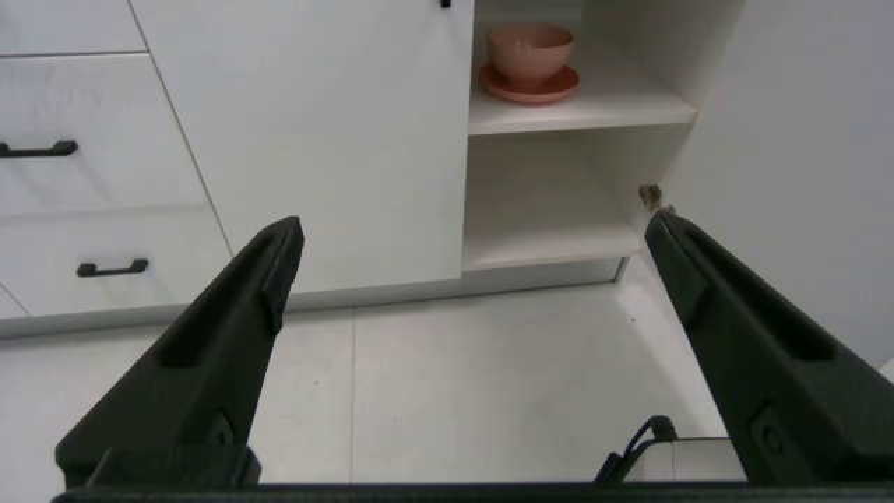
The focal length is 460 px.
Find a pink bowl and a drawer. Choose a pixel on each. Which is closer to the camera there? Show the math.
Pink bowl: at (517, 55), depth: about 72.6 cm
Drawer: at (88, 99), depth: about 57.6 cm
Compare the depths: 57.6 < 72.6
Answer: drawer
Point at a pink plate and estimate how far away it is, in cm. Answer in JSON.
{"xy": [553, 90], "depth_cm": 74.4}
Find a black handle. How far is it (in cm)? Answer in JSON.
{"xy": [63, 148], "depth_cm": 59.9}
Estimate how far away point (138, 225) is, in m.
0.704
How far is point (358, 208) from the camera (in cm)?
72.8
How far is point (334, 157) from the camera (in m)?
0.660
